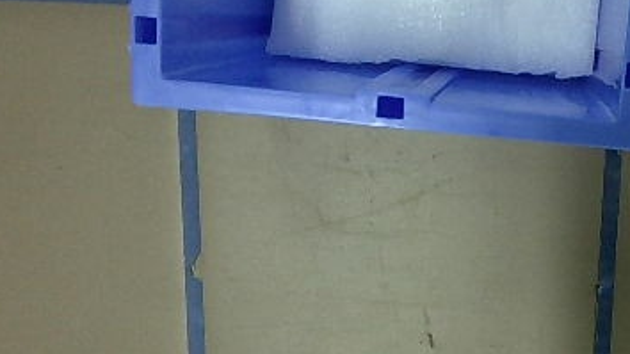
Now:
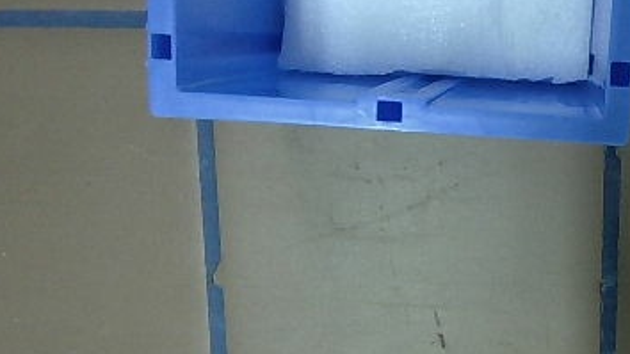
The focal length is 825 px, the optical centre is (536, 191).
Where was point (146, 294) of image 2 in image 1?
[121, 285]
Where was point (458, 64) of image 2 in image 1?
[457, 55]
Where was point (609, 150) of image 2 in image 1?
[614, 151]
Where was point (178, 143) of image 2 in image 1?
[158, 128]
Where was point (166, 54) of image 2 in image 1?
[150, 38]
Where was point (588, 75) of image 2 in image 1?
[593, 71]
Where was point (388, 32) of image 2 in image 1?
[385, 19]
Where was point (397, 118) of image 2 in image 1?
[399, 115]
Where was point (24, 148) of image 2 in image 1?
out of view
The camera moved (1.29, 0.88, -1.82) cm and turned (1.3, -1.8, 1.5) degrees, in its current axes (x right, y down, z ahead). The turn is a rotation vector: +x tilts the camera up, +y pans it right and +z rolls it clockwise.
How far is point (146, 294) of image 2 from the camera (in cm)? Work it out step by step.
Same point in image 1: (121, 285)
Lens distortion: small
Without the rotation = (121, 285) rotated by (-1.3, 1.8, -1.5) degrees = (155, 313)
Shift in y = 313 - 294 = 19 px
Pixels from centre = 313 - 191 = 122 px
Depth = (focal length · move down - pixels from centre · move ahead) / shift = (825 · 0.88 - 122 · (-1.82)) / 19 = (726 - (-222.04)) / 19 = 948.04 / 19 = 49.9 cm
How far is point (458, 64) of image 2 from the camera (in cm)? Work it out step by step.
Same point in image 1: (457, 55)
Lens distortion: small
Without the rotation = (457, 55) rotated by (-1.3, 1.8, -1.5) degrees = (480, 76)
Shift in x = 480 - 458 = 22 px
Pixels from centre = 480 - 536 = -56 px
Depth = (focal length · move right - pixels from centre · move ahead) / shift = (825 · 1.29 - (-56) · (-1.82)) / 22 = (1064.25 - 101.92) / 22 = 962.33 / 22 = 43.7 cm
